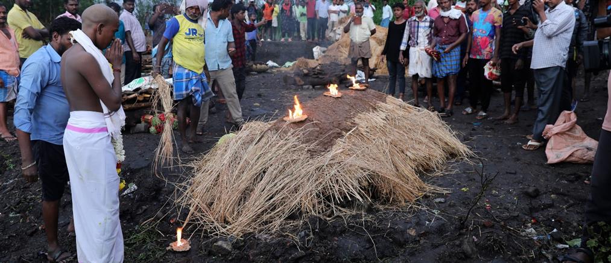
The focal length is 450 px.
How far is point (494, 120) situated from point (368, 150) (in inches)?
148

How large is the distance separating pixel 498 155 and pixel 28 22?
7354 millimetres

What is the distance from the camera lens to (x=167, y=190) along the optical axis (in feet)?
15.3

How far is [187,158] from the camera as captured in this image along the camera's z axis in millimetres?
5438

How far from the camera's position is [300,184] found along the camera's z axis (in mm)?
3932

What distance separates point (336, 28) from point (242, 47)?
9.22m

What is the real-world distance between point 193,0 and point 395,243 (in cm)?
399

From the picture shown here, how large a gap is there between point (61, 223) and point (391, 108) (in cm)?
371

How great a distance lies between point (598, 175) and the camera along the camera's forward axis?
10.1ft

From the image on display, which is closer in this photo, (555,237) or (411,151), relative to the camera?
(555,237)

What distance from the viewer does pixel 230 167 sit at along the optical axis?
420 centimetres

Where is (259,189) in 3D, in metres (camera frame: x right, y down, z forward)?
(-0.40, 0.50, 3.90)

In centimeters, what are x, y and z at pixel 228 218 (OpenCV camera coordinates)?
(-67, 75, 388)

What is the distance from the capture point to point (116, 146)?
3311 millimetres

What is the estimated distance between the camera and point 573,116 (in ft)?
17.6

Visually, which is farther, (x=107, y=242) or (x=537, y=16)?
(x=537, y=16)

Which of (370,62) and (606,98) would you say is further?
(370,62)

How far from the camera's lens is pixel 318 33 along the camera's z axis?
17484 mm

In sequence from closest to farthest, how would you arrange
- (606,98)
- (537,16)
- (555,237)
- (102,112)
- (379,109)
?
(102,112), (555,237), (379,109), (537,16), (606,98)

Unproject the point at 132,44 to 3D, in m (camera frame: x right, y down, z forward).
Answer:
(-3.09, -1.55, 8.05)

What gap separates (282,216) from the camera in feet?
12.5

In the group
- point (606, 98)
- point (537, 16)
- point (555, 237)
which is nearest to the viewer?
point (555, 237)

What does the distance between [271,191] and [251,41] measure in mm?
10301
